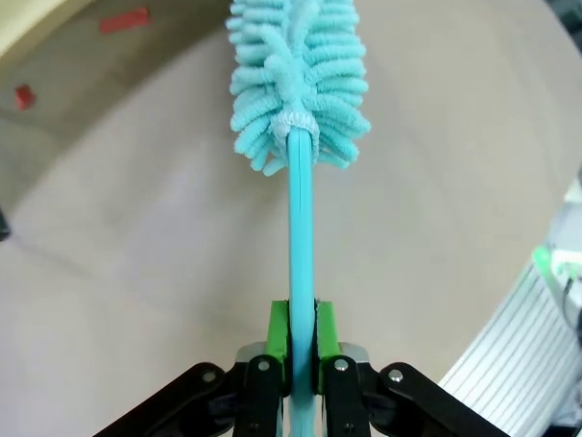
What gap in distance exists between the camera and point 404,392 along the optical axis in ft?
0.29

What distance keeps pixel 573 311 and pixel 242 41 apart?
30.66 inches

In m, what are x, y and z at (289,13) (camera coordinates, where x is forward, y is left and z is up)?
(0.138, 0.001, 0.091)

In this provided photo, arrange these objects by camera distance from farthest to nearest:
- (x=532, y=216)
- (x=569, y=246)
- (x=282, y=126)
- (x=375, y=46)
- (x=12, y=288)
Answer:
(x=569, y=246)
(x=532, y=216)
(x=375, y=46)
(x=12, y=288)
(x=282, y=126)

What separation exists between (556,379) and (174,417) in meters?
0.81

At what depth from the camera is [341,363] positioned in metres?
0.10

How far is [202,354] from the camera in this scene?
274 millimetres

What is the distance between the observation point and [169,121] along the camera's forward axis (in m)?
0.28

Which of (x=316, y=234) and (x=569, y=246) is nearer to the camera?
(x=316, y=234)

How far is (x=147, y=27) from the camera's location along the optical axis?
282mm

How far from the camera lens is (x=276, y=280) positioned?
0.29 metres

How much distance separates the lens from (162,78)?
283 millimetres

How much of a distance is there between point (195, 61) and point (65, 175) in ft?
0.51

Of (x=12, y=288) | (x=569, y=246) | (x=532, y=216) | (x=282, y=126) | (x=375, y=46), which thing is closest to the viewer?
(x=282, y=126)

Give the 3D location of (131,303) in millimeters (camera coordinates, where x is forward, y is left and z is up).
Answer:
(265, 134, -70)

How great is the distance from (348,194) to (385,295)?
100 millimetres

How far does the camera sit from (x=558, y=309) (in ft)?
1.76

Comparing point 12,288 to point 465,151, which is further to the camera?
point 465,151

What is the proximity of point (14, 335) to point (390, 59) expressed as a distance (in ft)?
1.52

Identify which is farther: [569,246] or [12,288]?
[569,246]

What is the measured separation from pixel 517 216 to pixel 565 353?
472mm

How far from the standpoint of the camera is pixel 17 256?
24.4cm

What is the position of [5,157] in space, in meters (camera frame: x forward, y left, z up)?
(0.247, 0.270, 0.059)
